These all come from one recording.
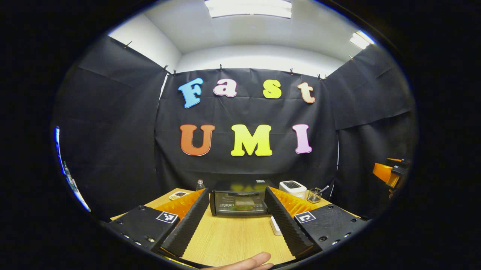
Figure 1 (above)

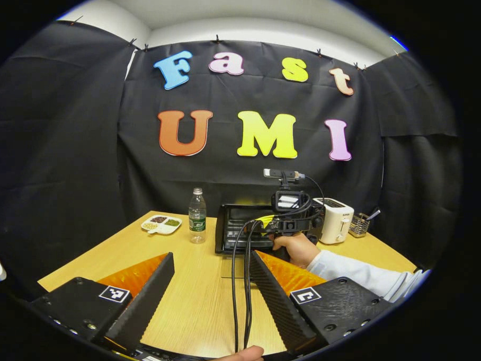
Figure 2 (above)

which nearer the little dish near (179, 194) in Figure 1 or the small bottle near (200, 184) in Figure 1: The small bottle.
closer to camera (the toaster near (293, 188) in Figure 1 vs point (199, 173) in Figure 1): The toaster near (293, 188) in Figure 1.
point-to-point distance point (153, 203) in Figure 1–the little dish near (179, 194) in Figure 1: 8.4 inches.
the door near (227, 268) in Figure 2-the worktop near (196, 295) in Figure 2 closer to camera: The worktop.
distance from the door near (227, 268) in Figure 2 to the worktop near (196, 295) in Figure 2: 5.5 inches.
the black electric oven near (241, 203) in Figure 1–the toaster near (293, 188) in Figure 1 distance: 11.2 inches.
